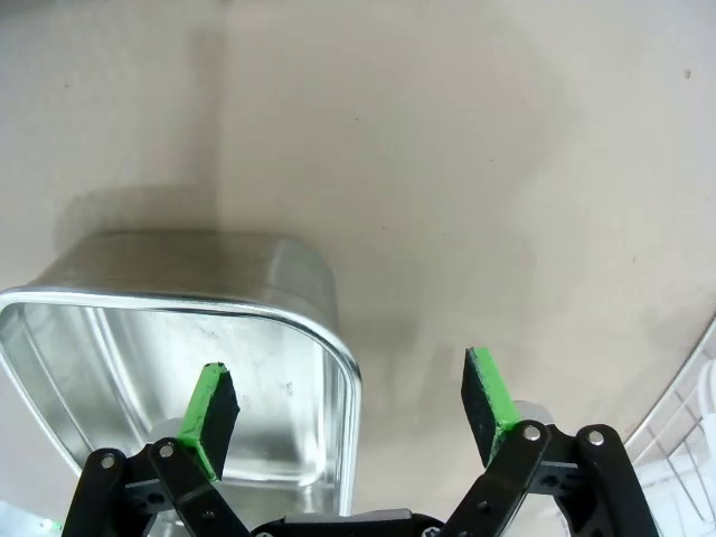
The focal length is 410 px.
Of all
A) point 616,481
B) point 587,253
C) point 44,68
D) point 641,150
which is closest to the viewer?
point 616,481

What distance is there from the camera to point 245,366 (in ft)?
0.531

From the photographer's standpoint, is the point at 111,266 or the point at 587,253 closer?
the point at 111,266

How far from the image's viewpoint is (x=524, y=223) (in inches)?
5.37

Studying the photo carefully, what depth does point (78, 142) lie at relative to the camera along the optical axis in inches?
4.44

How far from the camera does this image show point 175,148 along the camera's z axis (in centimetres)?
11.7

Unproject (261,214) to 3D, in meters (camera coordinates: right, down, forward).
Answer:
(-0.034, -0.020, 0.131)

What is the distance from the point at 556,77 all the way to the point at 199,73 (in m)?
0.112

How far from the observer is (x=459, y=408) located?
185 millimetres

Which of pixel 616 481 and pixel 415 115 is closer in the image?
pixel 616 481

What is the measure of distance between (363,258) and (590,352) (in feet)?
0.397

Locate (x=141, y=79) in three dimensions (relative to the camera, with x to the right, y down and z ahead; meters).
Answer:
(-0.070, -0.062, 0.105)

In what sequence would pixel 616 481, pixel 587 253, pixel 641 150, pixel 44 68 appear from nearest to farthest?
pixel 616 481 → pixel 44 68 → pixel 641 150 → pixel 587 253

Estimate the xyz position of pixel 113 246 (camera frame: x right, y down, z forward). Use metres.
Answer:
(-0.088, -0.010, 0.125)

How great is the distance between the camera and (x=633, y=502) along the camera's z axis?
6.5 cm

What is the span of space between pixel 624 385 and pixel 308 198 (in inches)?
7.65

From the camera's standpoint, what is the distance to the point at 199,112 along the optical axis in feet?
0.369

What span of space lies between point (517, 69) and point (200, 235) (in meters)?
0.118

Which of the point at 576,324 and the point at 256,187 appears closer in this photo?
the point at 256,187

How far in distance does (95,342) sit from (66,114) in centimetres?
9.3

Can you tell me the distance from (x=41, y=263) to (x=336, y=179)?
13.1 cm

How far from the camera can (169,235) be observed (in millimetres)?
132

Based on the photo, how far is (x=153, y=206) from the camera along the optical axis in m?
0.126
